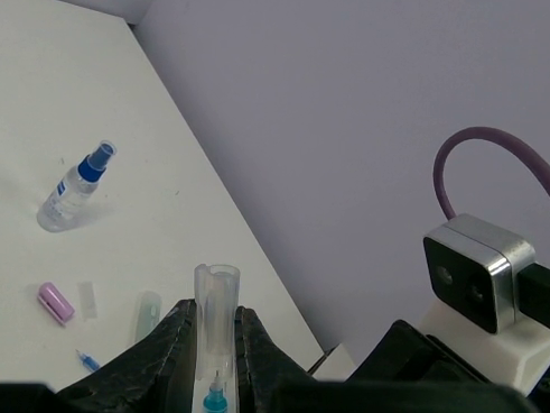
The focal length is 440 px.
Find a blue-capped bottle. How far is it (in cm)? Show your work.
Pixel: (72, 192)
Edges: (64, 176), (91, 194)
Span in the image = √((91 - 64)² + (194 - 176)²) = 32 px
Physical span ≈ 3.0 cm
Distance = focal length · physical span / span in the image = 440 · 3.0 / 32 = 41.2 cm
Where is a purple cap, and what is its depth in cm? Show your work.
Pixel: (49, 296)
Edges: (40, 286), (69, 319)
Span in the image = √((69 - 40)² + (319 - 286)²) = 44 px
Physical span ≈ 4.2 cm
Distance = focal length · physical span / span in the image = 440 · 4.2 / 44 = 42.0 cm
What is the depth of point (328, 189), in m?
0.707
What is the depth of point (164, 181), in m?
0.653
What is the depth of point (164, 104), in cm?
75.3
